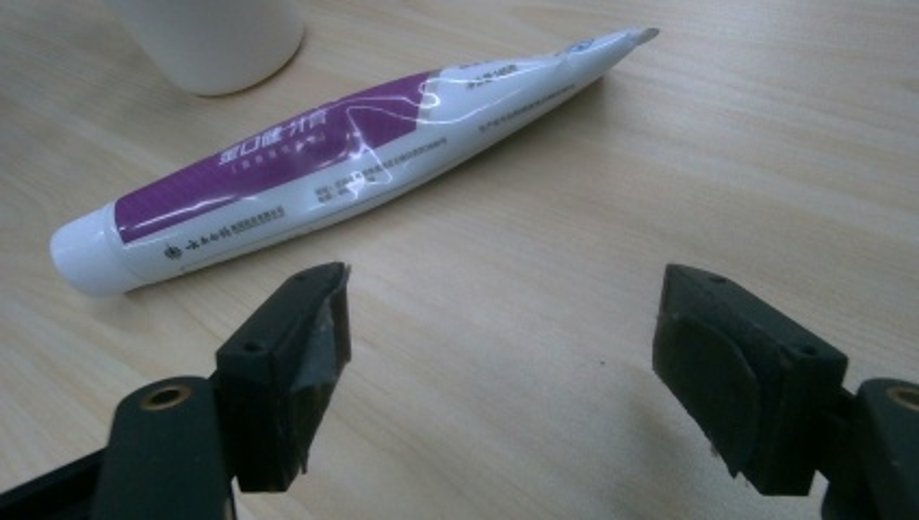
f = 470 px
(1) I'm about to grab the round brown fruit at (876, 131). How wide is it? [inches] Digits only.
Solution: not in view
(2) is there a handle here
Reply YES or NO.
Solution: NO
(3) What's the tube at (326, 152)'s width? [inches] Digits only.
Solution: 1.4
